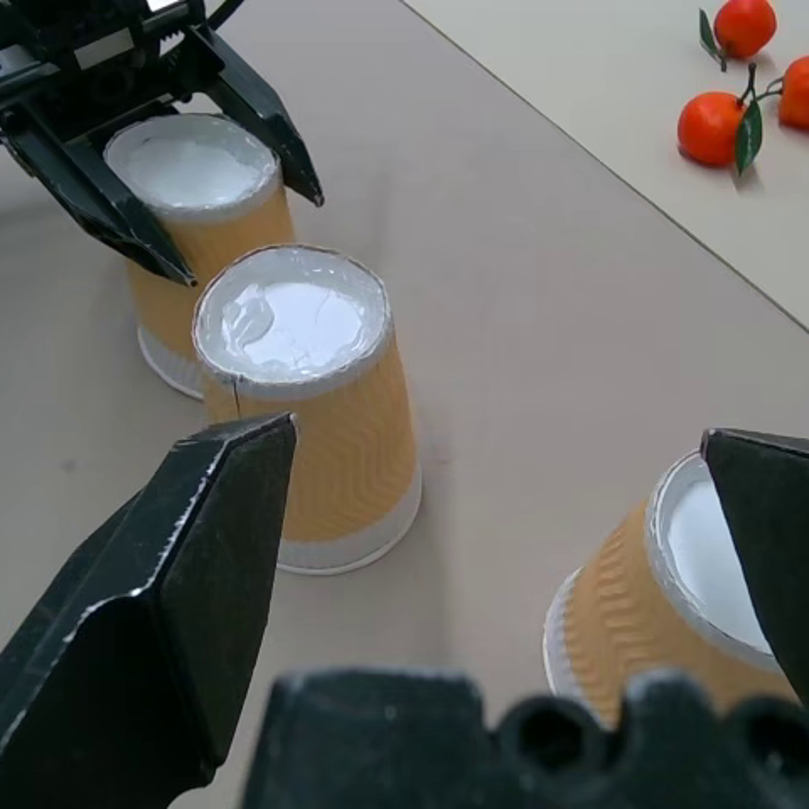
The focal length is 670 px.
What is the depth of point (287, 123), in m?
0.227
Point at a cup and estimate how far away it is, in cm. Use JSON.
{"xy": [294, 337], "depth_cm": 17.2}
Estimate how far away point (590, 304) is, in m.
0.309
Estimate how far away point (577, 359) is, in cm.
28.7
